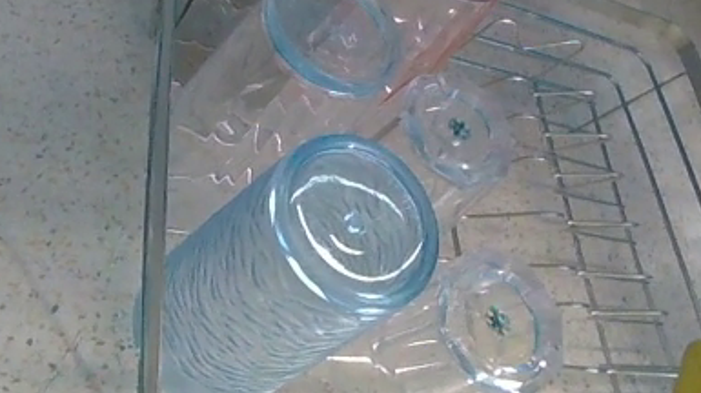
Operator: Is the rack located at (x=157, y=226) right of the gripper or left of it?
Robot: left
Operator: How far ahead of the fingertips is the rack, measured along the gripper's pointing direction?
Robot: 0.159 metres
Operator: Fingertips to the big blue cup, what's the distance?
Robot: 0.132 metres
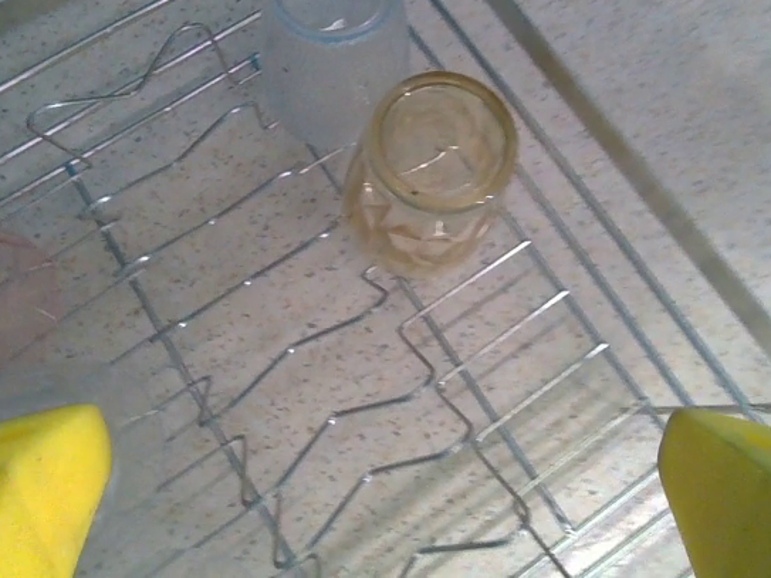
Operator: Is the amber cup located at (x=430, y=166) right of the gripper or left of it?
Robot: right
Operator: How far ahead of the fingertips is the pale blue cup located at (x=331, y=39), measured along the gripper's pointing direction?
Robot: 0.148 metres
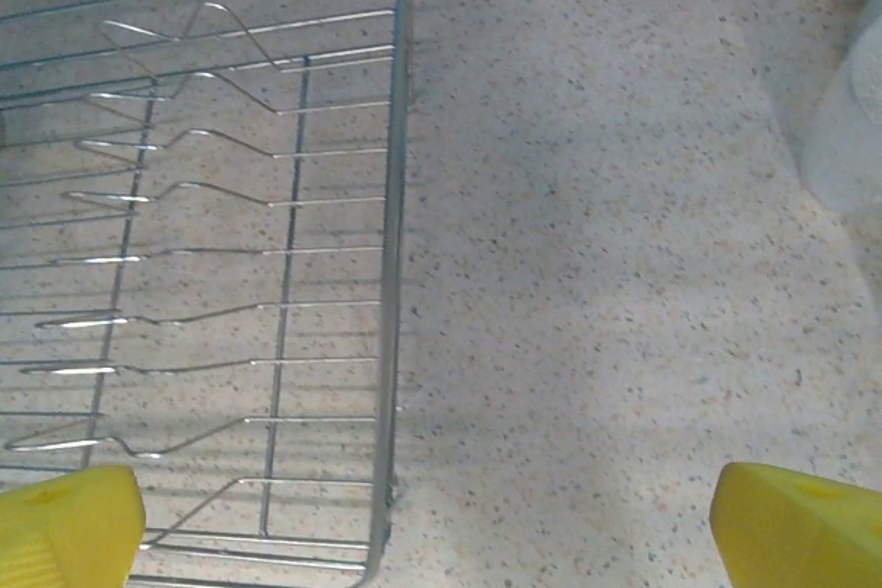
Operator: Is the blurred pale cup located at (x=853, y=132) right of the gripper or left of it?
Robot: right
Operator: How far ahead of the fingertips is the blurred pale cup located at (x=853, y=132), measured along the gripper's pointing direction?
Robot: 0.165 metres
